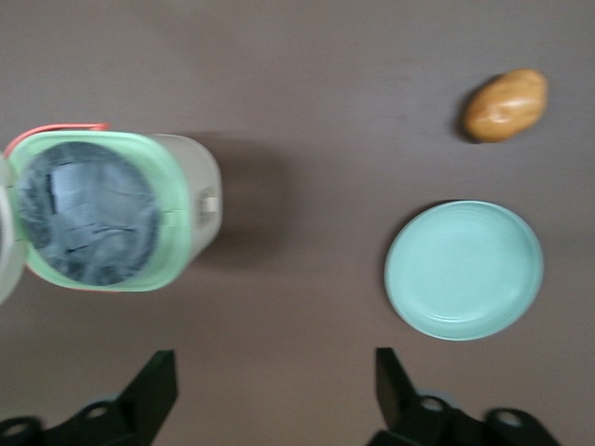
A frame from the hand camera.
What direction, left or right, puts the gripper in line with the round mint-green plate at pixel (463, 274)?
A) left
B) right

B

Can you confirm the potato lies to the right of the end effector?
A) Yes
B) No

A

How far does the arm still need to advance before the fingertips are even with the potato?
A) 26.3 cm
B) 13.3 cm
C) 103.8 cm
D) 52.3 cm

A

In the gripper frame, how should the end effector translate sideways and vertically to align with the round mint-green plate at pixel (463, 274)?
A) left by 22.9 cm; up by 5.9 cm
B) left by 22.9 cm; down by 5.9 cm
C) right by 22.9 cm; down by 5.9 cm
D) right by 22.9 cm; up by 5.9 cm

C

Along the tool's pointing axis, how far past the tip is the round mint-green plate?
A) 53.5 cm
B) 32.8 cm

B

